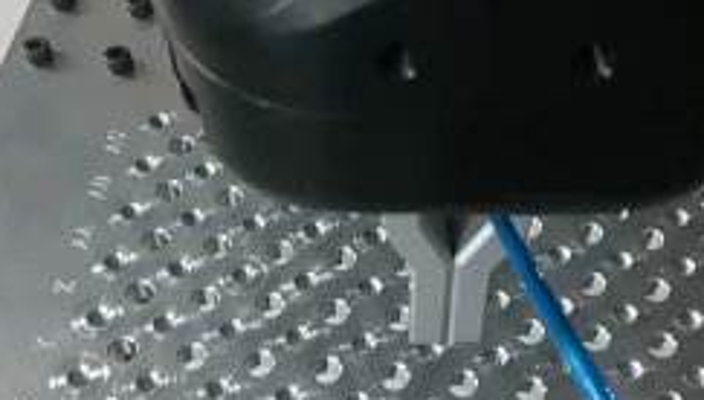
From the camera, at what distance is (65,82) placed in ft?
1.072

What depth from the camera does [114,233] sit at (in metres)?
0.285

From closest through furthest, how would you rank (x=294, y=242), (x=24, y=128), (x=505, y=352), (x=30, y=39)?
(x=505, y=352)
(x=294, y=242)
(x=24, y=128)
(x=30, y=39)

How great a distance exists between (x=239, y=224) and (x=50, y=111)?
8.4 cm

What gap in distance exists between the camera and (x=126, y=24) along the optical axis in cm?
34.6

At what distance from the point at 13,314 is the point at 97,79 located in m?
0.099

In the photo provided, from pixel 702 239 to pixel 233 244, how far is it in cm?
15.4

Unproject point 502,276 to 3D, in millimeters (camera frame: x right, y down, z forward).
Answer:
(48, 24, 278)

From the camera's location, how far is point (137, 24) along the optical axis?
34.7cm

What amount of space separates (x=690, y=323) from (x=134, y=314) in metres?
0.171

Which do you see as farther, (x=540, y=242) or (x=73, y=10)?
(x=73, y=10)

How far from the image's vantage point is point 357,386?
0.252m

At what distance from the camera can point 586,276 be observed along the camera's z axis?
0.278 m

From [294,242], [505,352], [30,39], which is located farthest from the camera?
[30,39]

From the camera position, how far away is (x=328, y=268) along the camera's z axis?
0.911 feet

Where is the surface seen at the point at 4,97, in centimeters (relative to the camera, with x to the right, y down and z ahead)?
(-12.3, -3.6, 32.1)

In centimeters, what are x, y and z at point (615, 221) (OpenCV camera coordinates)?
(8.8, 0.7, 29.2)

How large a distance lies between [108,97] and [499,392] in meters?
0.174

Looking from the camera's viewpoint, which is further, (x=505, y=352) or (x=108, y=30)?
(x=108, y=30)

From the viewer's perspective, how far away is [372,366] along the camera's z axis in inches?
10.08

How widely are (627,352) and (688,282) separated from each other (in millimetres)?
35

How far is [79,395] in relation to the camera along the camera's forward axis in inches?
9.83
